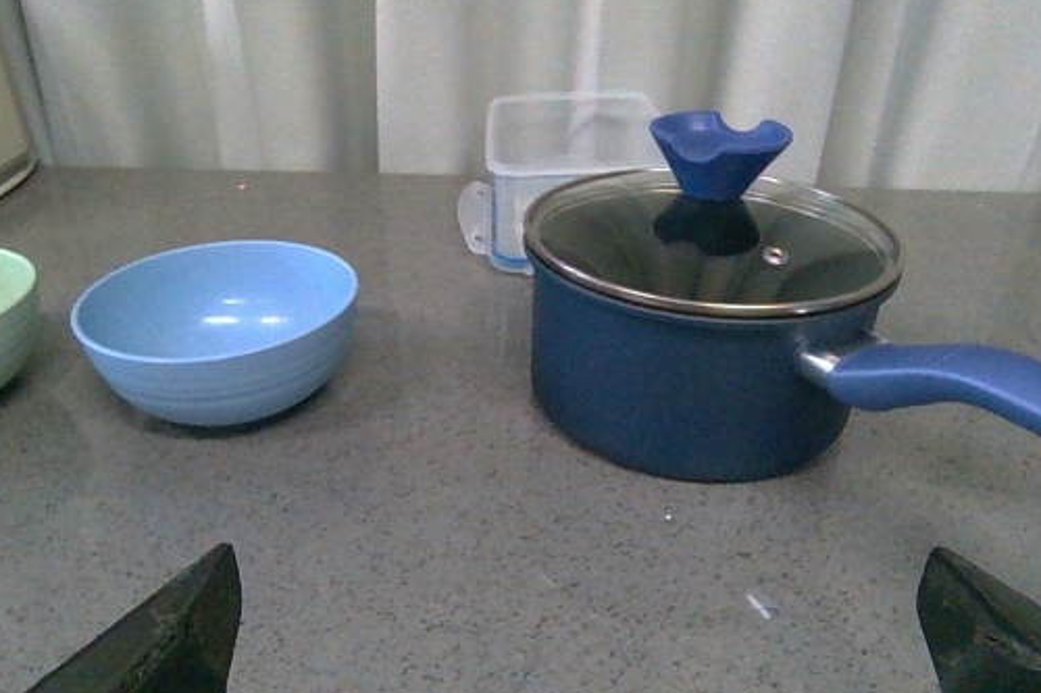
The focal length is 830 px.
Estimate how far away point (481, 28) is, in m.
0.698
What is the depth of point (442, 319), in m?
0.502
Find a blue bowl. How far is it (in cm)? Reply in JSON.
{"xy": [223, 331], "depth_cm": 45.7}
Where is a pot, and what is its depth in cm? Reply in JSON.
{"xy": [708, 350], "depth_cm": 32.3}
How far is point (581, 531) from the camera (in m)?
0.337
